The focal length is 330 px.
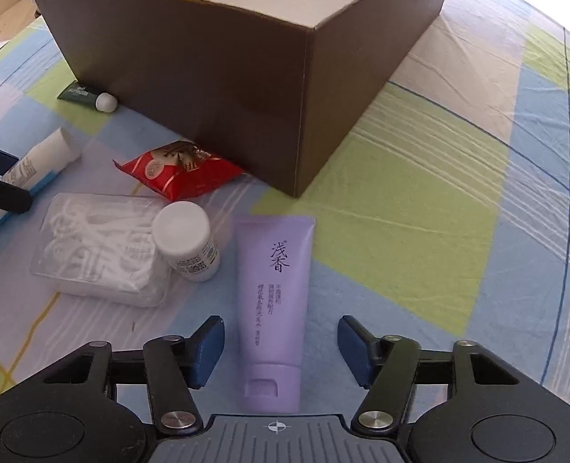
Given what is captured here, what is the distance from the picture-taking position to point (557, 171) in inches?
8.84

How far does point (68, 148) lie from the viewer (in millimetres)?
201

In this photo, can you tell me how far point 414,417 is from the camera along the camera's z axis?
14.5cm

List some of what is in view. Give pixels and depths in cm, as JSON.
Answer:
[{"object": "desk", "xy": [480, 201], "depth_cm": 20.8}, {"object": "brown box", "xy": [205, 79], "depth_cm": 14.8}]

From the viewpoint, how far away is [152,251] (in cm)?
16.2

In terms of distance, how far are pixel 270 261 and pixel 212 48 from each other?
0.316 ft

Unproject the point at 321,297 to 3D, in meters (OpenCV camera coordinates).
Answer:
(0.020, 0.036, 0.180)

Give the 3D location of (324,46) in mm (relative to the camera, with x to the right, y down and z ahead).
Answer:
(15, -68, 110)

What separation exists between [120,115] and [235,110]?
0.132 meters

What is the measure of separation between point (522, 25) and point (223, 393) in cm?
57.8

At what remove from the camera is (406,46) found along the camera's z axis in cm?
24.5

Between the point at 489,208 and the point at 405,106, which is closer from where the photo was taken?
the point at 489,208

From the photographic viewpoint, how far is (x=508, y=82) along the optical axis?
0.268m

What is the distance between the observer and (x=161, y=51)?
14.6cm

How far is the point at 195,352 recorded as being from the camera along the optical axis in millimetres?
94

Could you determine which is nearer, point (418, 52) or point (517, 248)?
point (517, 248)

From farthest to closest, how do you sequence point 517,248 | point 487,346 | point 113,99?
point 113,99 → point 517,248 → point 487,346

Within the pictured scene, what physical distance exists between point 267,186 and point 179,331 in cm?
10.1
